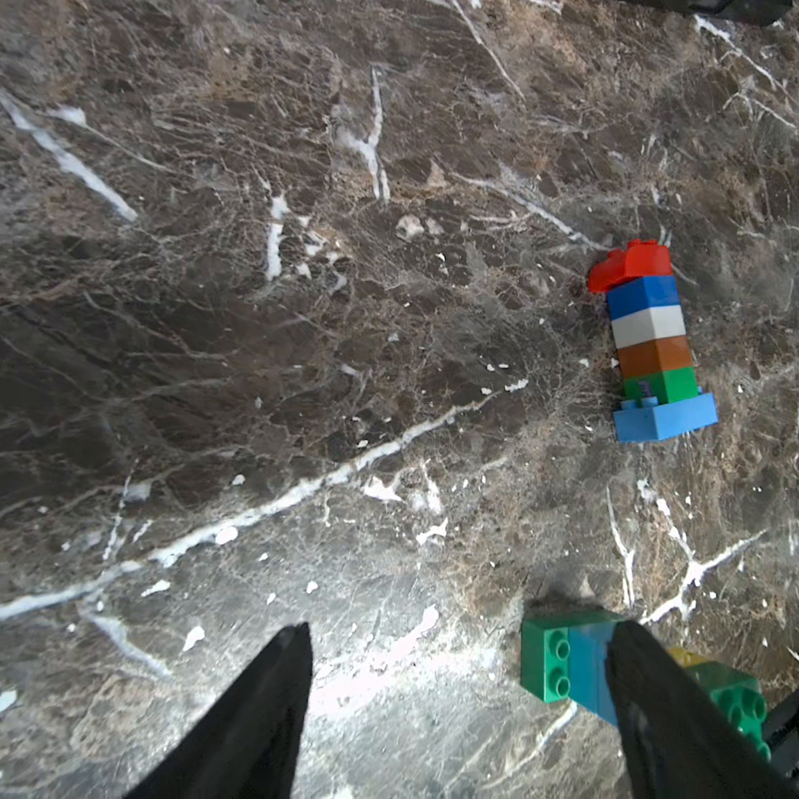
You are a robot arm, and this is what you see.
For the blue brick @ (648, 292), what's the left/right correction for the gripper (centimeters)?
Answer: Best guess: 12.4 cm to the right.
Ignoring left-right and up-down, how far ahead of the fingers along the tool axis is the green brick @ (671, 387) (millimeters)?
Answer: Around 190 mm forward.
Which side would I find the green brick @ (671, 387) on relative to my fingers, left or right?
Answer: Confirmed: right.
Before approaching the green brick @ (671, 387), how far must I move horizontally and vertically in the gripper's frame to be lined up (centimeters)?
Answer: Go 13.8 cm to the right and 3.9 cm down.
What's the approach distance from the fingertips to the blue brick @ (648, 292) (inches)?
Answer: 8.6 in in the pointing direction.
